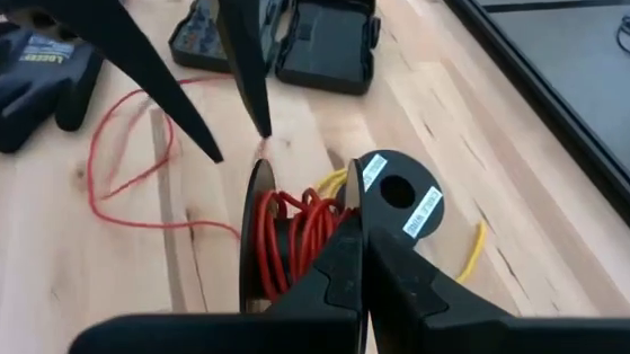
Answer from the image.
For the point at (586, 10) and the open black case at (303, 26), how much farther from the camera is the first? Round it.

That's about 170 centimetres.

For the point at (361, 32) and the point at (277, 282), how much farther from the camera is the first? Round it.

That's about 28 centimetres.

For the point at (601, 248) and the point at (411, 197), how much farther from the camera is the first? Round it.

That's about 4 centimetres.

For the point at (481, 221) and the point at (294, 260), how much farther from the camera is the first? Round it.

That's about 17 centimetres.

Taking depth into account, what's the distance between the point at (361, 32) and the open black case at (303, 26)? Round it.

I'd say 6 centimetres.

how far apart the point at (481, 221) and the point at (601, 248)
Round it.

10 centimetres

